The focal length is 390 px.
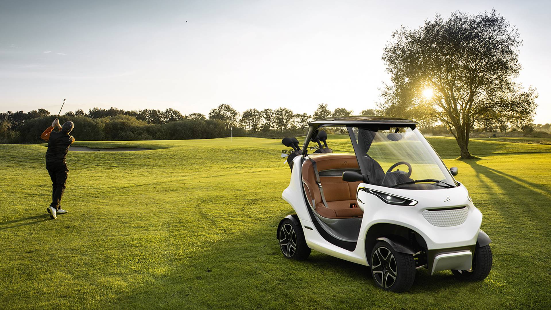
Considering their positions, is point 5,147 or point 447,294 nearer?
point 447,294

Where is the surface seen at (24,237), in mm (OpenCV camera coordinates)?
(-5218, 1720, 8023)

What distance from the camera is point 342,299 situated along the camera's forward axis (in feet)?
15.3

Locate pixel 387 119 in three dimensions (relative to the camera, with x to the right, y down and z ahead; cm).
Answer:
(152, -48, 523)

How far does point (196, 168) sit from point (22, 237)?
1758cm

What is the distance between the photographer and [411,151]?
523 centimetres

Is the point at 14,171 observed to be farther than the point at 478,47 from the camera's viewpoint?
No

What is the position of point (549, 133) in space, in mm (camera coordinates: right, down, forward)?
(52123, -4066, 73438)

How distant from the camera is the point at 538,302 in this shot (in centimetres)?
449

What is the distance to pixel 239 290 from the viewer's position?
197 inches

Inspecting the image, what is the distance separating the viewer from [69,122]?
10320 mm

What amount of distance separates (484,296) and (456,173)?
64.7 inches

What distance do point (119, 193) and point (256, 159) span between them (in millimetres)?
17971

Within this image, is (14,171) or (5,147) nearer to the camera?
(14,171)

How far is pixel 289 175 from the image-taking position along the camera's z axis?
20516 millimetres

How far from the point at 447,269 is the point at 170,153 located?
93.3 ft

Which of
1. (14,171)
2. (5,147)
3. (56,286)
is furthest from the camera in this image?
(5,147)

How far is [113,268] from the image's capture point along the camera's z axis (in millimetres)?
6000

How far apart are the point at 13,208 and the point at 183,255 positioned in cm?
756

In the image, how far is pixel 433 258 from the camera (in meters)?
4.44

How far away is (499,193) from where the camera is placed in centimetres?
1291

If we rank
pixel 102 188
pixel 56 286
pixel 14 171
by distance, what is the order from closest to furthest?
pixel 56 286, pixel 102 188, pixel 14 171

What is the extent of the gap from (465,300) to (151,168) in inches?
895
